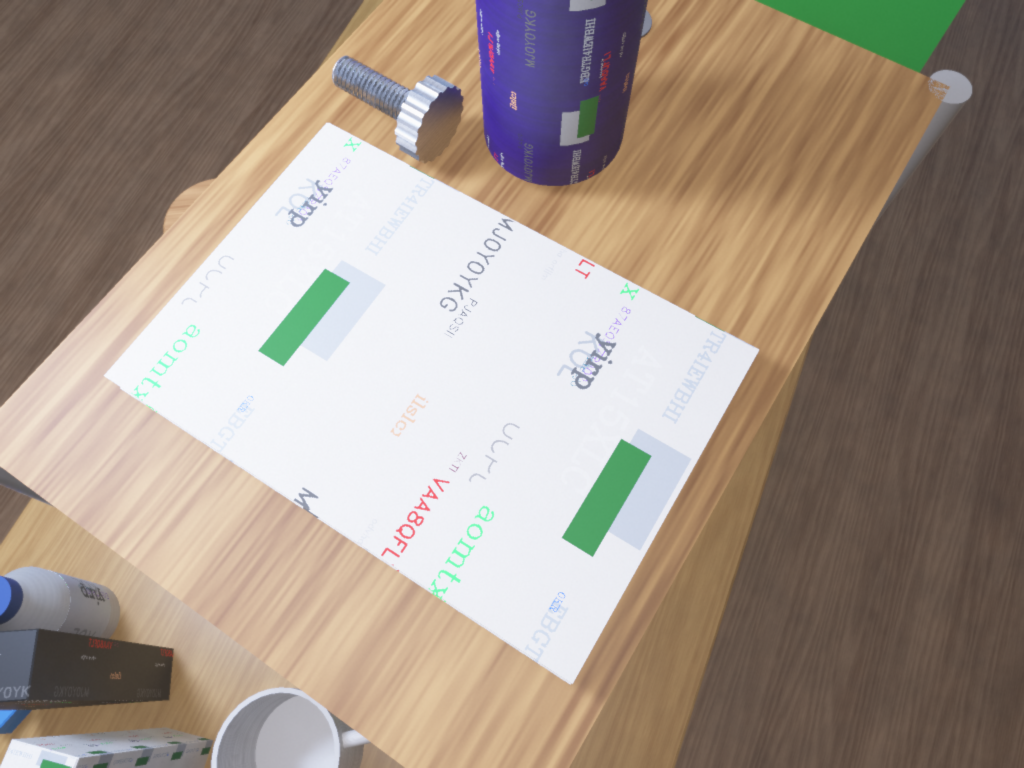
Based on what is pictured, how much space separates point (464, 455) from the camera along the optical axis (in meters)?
0.314

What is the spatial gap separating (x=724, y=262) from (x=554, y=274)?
8.2 cm

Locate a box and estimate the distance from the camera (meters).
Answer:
[79,670], 0.465 meters

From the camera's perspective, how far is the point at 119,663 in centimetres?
51.2

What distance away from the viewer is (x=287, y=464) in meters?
0.313

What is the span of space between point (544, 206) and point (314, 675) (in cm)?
22.8

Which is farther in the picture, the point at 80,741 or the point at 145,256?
the point at 80,741

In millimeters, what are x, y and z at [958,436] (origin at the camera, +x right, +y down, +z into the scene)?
(726, 85, 1278)

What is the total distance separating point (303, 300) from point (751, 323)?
197 millimetres

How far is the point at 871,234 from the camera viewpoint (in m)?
1.422

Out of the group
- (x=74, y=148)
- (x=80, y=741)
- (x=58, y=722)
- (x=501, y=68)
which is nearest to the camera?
(x=501, y=68)

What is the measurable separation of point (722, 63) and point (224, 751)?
50.7 cm

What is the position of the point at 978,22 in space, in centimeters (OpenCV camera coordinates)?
(95.2, -73.8, 160.6)

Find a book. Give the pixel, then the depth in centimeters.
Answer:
(443, 390), 32.4 centimeters

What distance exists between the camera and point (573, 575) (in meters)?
0.296

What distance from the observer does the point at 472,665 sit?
0.979ft

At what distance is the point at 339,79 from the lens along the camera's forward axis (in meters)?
0.378

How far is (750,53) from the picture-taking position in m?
0.409

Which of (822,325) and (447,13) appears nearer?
(447,13)
